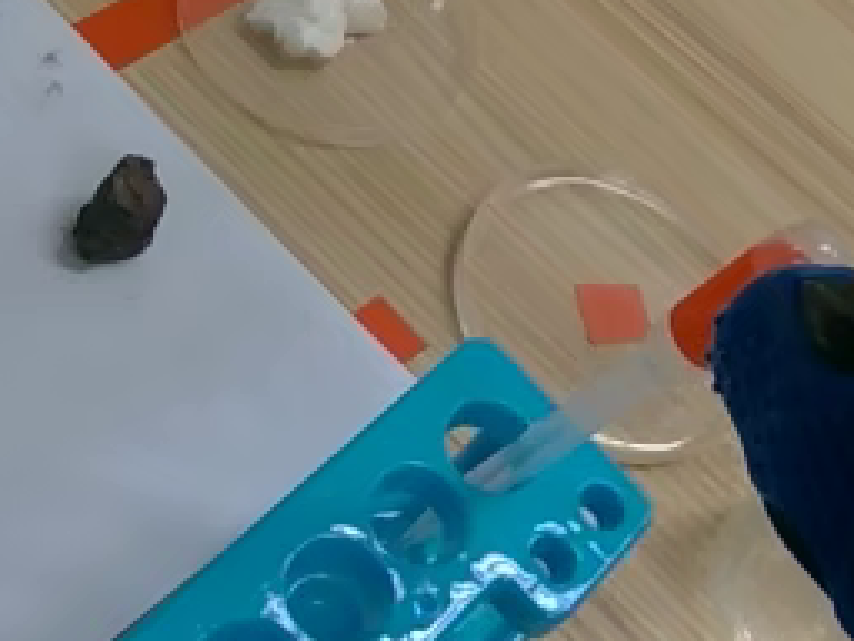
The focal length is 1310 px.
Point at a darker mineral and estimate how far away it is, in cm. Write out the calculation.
Location: (121, 215)
Edges: (86, 263), (155, 177)
Size in pixels = √((155 − 86)² + (263 − 177)²) = 110 px
Real size ≈ 2.8 cm
Distance from the camera = focal length × real size / size in pixels = 1310 × 2.8 / 110 = 33.3 cm
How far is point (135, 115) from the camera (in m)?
0.361
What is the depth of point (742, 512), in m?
0.349
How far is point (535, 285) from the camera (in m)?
0.370
